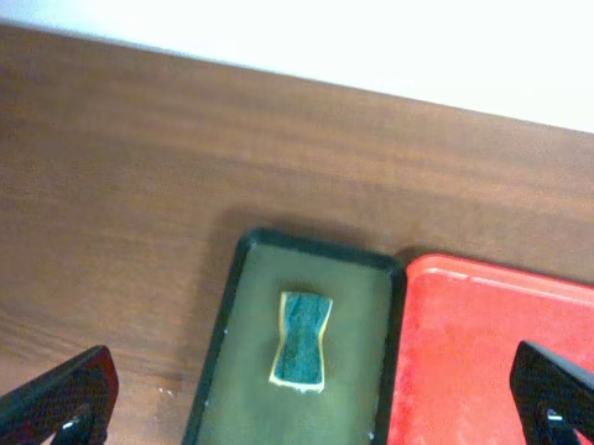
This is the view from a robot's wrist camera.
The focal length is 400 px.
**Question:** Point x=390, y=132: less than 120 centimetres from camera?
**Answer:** yes

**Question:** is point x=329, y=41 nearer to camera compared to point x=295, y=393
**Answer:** no

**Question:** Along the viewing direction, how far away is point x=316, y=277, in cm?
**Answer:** 46.1 centimetres

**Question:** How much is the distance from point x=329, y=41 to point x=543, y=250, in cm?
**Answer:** 37.6 centimetres

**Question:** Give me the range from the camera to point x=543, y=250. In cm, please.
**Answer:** 48.9 centimetres

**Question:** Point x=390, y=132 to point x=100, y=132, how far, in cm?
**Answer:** 37.6 centimetres

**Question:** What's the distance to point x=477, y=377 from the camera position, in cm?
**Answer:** 43.0 centimetres

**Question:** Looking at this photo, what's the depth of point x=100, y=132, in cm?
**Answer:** 52.1 centimetres

